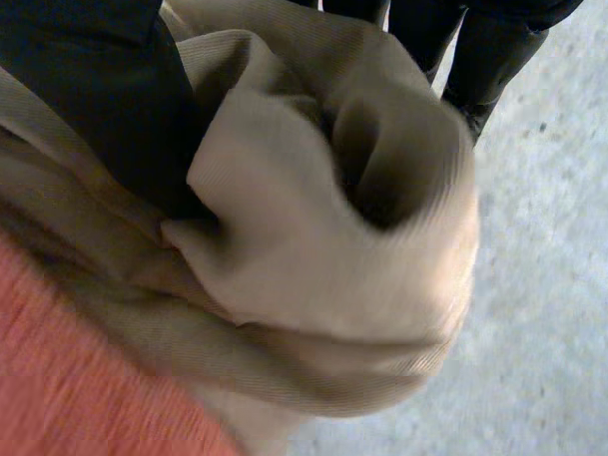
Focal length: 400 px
In camera coordinates, the point at (555, 62) has a depth of 45.5 cm.
The point at (581, 316) appears at a camera distance of 47.2 cm.
The distance from the camera to the point at (490, 425) is 48.9 cm.
The distance of the point at (490, 425) from the point at (581, 316) is about 17.2 cm.
The point at (595, 436) lies at roughly 47.9 cm from the camera.
The point at (593, 105) appears at a camera distance of 45.4 cm.
